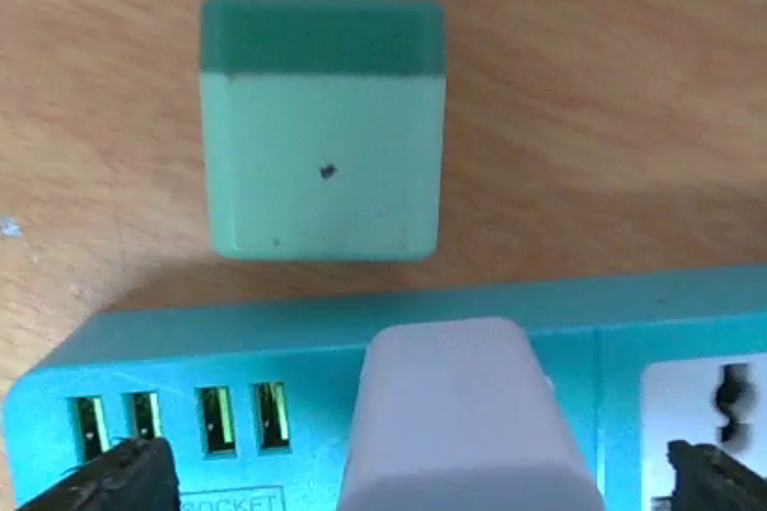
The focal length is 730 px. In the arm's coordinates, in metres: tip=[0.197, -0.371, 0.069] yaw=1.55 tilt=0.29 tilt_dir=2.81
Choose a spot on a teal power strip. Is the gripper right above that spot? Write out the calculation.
Teal power strip: pixel (245, 386)
Spot straight below the gripper: (416, 486)
Offset right in the picture ≈ -0.027 m
Offset up in the picture ≈ 0.001 m
Picture right, in the arm's axes = (cos(yaw), sin(yaw)) = (cos(1.55), sin(1.55)) = (0.021, 1.000)
Picture up, in the arm's axes = (-sin(yaw), cos(yaw)) = (-1.000, 0.021)
Move = offset right × picture right + offset up × picture up = -0.027 × (0.021, 1.000) + 0.001 × (-1.000, 0.021) = (-0.002, -0.027) m
Target = tip + move = (0.197, -0.371) + (-0.002, -0.027) = (0.195, -0.398) m
Length of the move = √((-0.002)² + (-0.027)²) = 0.027 m
Lined up (within 0.02 m)? 0.027 ≥ 0.02, so no
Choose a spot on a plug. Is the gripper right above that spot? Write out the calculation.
Plug: pixel (325, 88)
Spot straight below the gripper: (416, 486)
Offset right in the picture ≈ -0.013 m
Offset up in the picture ≈ 0.051 m
Picture right, in the arm's axes = (cos(yaw), sin(yaw)) = (cos(1.55), sin(1.55)) = (0.021, 1.000)
Picture up, in the arm's axes = (-sin(yaw), cos(yaw)) = (-1.000, 0.021)
Move = offset right × picture right + offset up × picture up = -0.013 × (0.021, 1.000) + 0.051 × (-1.000, 0.021) = (-0.051, -0.012) m
Target = tip + move = (0.197, -0.371) + (-0.051, -0.012) = (0.146, -0.383) m
Length of the move = √((-0.051)² + (-0.012)²) = 0.052 m
Lined up (within 0.02 m)? 0.052 ≥ 0.02, so no
